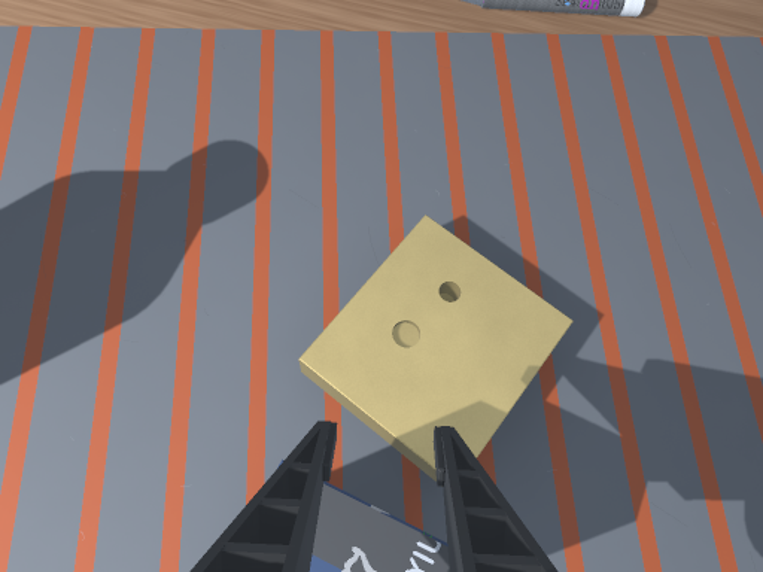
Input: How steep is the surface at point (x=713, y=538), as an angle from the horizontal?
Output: 0 deg.
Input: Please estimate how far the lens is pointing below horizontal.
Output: 68 deg.
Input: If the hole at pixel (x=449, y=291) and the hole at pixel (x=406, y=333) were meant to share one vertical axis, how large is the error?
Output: 2.8 cm.
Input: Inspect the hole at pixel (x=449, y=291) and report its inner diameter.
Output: 1.0 cm.
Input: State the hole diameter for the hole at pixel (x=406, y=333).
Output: 1.2 cm.
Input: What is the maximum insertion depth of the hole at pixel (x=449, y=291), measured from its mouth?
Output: 1.5 cm.
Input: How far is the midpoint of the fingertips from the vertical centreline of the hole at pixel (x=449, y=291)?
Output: 8.1 cm.
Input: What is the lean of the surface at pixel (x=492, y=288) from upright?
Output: 90 deg.
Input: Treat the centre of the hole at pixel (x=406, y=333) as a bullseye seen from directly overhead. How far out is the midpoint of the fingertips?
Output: 5.5 cm.
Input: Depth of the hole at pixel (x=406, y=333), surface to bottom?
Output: 0.3 cm.
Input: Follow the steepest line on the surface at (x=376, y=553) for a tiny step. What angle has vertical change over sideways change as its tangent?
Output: 0 deg.
